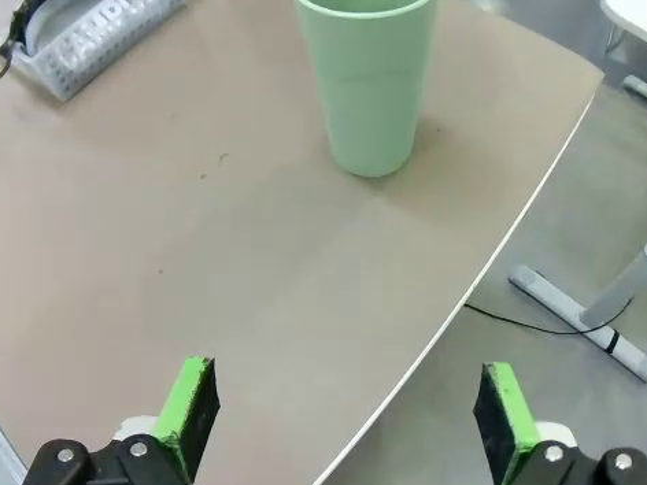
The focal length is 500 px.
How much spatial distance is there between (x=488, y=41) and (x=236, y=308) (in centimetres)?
33.3

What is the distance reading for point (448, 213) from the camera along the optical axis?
0.357 metres

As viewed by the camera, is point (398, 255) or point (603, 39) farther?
point (603, 39)

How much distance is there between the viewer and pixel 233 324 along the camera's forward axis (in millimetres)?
341

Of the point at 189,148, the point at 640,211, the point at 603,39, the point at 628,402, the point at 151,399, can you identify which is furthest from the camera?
the point at 603,39

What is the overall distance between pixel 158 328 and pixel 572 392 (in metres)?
0.863

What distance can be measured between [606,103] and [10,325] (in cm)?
143.7

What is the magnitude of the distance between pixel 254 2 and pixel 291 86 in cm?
14.1

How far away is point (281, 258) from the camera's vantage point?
358mm

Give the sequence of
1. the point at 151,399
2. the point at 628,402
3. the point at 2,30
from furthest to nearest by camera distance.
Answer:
the point at 628,402, the point at 2,30, the point at 151,399

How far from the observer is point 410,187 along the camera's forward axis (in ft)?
1.217

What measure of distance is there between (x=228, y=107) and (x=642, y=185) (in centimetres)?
110.1

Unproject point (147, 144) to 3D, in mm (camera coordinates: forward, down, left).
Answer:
(415, -86, 155)

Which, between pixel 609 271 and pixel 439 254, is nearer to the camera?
pixel 439 254

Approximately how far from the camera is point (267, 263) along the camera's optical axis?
35.7cm

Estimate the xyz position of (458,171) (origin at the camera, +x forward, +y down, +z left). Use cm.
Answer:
(37.1, -5.4, -10.4)

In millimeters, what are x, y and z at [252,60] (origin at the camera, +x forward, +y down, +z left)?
(445, -171, 66)

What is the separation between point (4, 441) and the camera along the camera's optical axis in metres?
0.313

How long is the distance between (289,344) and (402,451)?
686 millimetres

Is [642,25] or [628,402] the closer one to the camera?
[642,25]

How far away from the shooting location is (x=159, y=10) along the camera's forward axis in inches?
18.95

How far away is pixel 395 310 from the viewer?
0.332 metres

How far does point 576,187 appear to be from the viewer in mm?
1115
